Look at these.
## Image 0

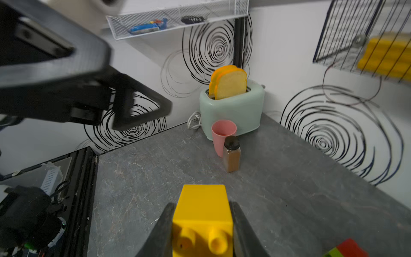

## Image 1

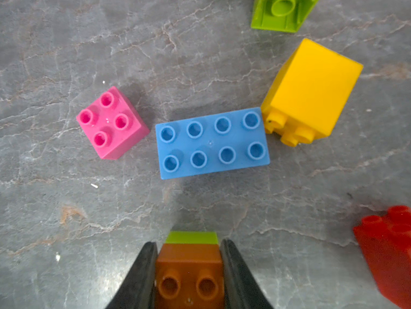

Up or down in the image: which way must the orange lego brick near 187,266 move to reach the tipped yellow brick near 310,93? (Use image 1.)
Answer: Up
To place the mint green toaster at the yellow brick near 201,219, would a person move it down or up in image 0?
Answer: Down
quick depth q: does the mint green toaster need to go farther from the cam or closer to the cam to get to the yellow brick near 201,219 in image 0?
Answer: Closer
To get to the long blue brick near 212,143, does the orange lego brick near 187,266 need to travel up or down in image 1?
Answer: Up
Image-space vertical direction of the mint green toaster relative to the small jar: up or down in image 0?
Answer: Up
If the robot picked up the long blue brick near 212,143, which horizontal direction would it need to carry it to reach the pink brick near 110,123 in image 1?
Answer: Left
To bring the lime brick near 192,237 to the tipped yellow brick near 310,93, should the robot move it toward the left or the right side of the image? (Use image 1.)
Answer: Right
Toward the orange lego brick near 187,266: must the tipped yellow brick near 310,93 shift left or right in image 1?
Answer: Left
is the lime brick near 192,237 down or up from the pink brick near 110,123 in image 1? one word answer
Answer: Down
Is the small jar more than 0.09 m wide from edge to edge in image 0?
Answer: No
